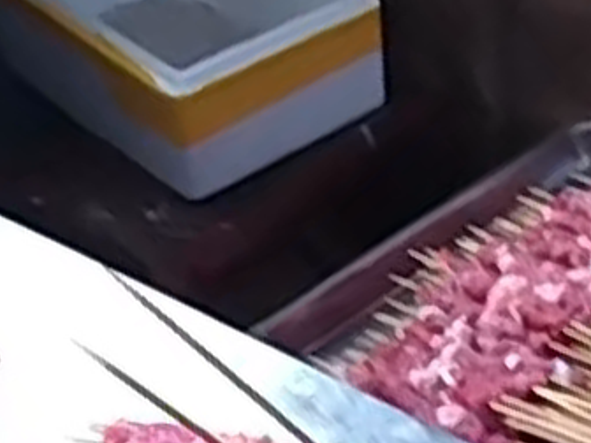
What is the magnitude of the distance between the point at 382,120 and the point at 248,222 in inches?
6.46

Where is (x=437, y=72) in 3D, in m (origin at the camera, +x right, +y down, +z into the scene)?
(0.140, -0.147, 1.219)

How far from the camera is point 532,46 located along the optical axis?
3.720 ft

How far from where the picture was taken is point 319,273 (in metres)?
1.291

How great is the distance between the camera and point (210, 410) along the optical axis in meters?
0.581

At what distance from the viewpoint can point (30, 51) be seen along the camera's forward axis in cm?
121.1

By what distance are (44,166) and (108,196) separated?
8.5 centimetres

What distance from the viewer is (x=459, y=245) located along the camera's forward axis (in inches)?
34.65

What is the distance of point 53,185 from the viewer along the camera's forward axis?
3.686 feet

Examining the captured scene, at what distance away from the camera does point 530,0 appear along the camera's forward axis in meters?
1.109

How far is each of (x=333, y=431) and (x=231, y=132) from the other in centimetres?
51.3

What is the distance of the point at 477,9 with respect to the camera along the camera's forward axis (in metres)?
1.152

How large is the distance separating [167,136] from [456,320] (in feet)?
1.145

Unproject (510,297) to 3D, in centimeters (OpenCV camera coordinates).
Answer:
(14.1, 5.0, 80.3)

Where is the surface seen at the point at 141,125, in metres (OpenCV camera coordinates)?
(-0.131, -0.083, 1.096)

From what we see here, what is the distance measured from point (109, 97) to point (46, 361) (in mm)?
519

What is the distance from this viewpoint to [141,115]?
108.8 centimetres
